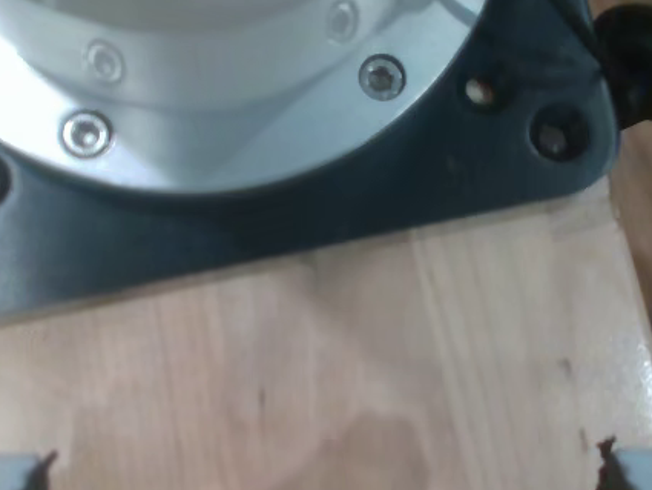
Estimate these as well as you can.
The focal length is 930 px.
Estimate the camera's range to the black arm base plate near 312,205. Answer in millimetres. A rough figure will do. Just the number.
177
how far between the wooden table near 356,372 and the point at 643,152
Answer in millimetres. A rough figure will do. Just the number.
948
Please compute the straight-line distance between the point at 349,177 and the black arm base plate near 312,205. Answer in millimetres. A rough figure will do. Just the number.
9
